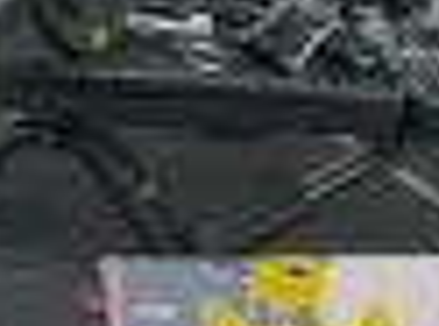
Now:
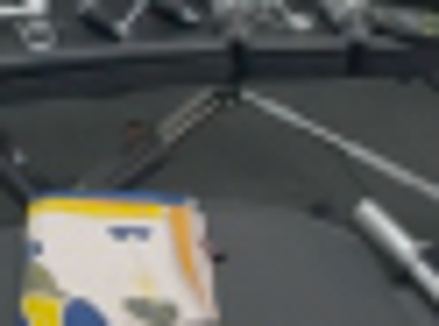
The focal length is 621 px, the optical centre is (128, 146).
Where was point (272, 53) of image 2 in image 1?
out of view
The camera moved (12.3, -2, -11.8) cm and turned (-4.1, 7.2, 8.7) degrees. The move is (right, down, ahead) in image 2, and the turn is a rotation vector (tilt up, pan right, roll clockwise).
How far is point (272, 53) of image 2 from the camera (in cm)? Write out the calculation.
Same point in image 1: out of view, so can't triangulate
Depth ≈ 110.6 cm
